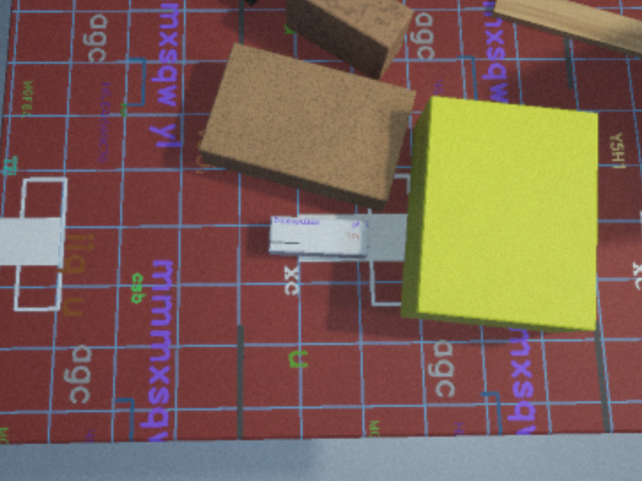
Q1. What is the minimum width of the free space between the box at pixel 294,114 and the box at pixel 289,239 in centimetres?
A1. Approx. 1.0 cm

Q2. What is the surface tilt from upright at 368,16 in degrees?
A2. Approx. 90°

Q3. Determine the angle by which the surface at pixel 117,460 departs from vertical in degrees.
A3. Approx. 90°

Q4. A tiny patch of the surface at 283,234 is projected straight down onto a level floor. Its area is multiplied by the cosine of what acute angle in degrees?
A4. Approx. 0°

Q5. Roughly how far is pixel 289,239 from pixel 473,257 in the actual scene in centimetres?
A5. Approx. 9.2 cm

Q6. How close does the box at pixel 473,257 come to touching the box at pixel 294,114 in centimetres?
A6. Approx. 0.6 cm

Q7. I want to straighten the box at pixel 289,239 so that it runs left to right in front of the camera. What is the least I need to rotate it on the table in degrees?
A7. Approx. 2°

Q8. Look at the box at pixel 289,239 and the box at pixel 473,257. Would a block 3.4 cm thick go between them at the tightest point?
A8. No

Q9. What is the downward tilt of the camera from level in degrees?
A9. Approx. 79°

